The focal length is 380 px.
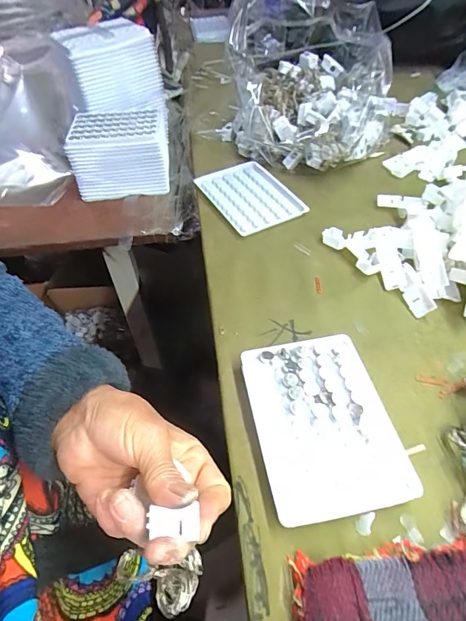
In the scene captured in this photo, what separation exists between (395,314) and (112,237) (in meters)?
0.360

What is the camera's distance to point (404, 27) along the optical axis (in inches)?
26.60

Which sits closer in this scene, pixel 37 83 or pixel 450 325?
pixel 450 325

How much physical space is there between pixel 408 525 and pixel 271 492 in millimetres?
89

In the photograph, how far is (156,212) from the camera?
1.736ft

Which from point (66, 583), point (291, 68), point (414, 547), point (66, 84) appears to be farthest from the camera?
point (66, 84)

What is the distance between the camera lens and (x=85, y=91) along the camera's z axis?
1.760 ft

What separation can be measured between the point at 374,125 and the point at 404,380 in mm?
366

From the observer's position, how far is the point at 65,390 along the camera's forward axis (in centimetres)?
24.7

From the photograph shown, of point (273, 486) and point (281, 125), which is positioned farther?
point (281, 125)

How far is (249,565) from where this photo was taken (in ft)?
0.765

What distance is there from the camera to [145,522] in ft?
0.667

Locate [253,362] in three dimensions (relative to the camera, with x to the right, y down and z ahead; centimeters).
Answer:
(1.7, 4.3, 31.2)

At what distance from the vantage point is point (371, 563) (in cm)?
21.9

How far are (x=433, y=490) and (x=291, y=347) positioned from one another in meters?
0.139

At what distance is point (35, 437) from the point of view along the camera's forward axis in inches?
9.47

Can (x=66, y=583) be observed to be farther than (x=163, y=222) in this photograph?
No

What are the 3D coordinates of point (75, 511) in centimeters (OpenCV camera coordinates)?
(-13.4, 17.1, 32.3)

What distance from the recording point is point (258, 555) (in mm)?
236

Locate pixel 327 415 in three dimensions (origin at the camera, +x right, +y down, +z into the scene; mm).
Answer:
(70, 77, 280)

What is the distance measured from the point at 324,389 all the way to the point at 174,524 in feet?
0.478

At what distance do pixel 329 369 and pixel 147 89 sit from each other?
1.708 ft

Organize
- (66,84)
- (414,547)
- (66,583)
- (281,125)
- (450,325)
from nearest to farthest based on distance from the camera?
(414,547) → (66,583) → (450,325) → (281,125) → (66,84)
